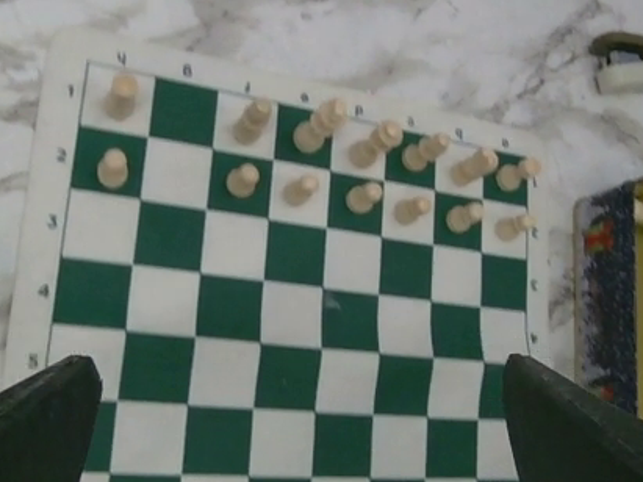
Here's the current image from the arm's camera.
**Question:** Is pixel (176, 124) less than 100 centimeters from the camera?
**Answer:** Yes.

**Question:** depth of pixel (344, 462)
**Answer:** About 39.0 centimeters.

**Question:** How far is pixel (338, 290) from me, looking through this camera?
**Answer:** About 41.1 centimeters.

**Question:** Depth difference? pixel (150, 96) vs. pixel (571, 388).
**Answer:** About 28.0 centimeters.

**Question:** quick q: pixel (166, 118) under 60 centimeters from the cam?
**Answer:** Yes.

**Question:** please estimate depth for pixel (74, 202)
**Answer:** About 36.8 centimeters.

